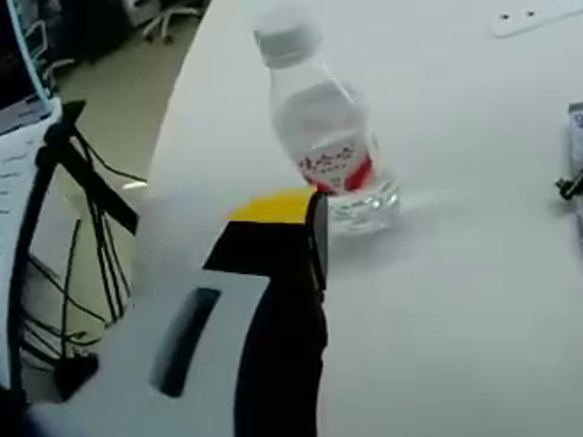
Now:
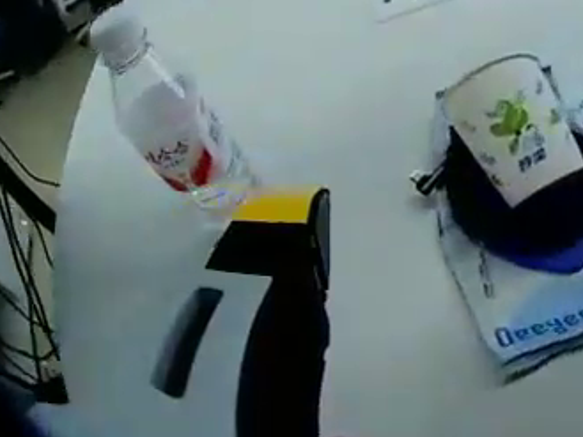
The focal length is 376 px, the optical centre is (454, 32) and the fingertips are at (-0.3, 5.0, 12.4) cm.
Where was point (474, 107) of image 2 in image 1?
out of view
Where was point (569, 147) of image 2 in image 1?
out of view
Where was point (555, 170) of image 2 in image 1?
out of view
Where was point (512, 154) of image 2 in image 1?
out of view
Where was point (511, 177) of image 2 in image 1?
out of view
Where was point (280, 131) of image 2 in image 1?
[410, 137]
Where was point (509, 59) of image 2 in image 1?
out of view
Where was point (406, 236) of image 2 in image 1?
[545, 238]
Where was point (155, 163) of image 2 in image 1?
[308, 168]
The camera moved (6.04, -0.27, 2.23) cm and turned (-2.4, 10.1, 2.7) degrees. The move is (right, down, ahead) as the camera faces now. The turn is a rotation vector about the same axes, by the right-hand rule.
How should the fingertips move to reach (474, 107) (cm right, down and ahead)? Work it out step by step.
In image 1: out of view, so can't triangulate
Depth ≈ 21.8 cm
Right of the camera = (x - centre x) × depth / focal length = (474 - 454) × 21.8 / 376 = 1.2 cm
Down from the camera = (y - centre y) × depth / focal length = (107 - 32) × 21.8 / 376 = 4.3 cm
From the fingertips = (right, down, depth) - fingertips = (1.2, 4.3, 21.8) - (-0.3, 5.0, 12.4) = (1.5, -0.7, 9.4) cm
If I closed now, would that point be between the fingertips? no
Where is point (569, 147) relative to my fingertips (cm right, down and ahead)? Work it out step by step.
In image 1: out of view, so can't triangulate
Depth ≈ 20.1 cm
Right of the camera ≈ 6.6 cm
Down from the camera ≈ 6.6 cm
From the fingertips = (right, down, depth) - fingertips = (6.6, 6.6, 20.1) - (-0.3, 5.0, 12.4) = (6.9, 1.6, 7.7) cm
If I closed now, would that point be between the fingertips? no
